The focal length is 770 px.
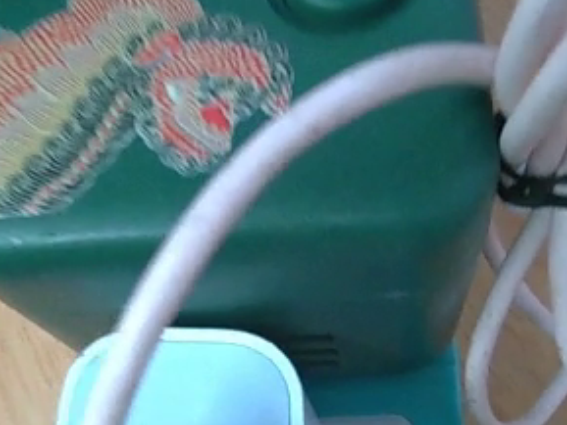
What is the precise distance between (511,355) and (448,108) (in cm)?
8.9

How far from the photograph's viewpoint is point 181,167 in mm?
71

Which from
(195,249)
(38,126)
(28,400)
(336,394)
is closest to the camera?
(195,249)

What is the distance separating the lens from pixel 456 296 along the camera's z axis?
0.292 ft

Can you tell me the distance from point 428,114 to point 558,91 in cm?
1.1

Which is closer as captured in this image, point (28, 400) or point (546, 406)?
point (546, 406)

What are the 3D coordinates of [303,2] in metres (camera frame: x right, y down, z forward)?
(0.002, -0.020, 0.075)

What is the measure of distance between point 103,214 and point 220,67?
0.059ft

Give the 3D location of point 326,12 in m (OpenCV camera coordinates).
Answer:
(0.004, -0.019, 0.075)

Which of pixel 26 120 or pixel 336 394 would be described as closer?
pixel 26 120

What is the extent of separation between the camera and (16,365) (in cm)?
16.7

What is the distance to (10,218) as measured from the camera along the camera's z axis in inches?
2.82

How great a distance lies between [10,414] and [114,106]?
112mm

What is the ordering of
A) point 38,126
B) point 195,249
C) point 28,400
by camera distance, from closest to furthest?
point 195,249
point 38,126
point 28,400

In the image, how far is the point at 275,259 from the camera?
71 mm

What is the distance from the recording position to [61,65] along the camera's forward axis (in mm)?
78

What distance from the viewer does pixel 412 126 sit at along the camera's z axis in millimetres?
71

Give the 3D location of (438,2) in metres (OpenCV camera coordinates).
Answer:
(0.014, -0.020, 0.076)

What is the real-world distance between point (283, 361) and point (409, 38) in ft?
0.113

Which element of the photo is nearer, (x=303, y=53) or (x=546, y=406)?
(x=303, y=53)

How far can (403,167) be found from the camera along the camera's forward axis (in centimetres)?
7.0

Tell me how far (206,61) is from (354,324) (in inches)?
1.35

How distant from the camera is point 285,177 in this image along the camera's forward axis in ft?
0.229
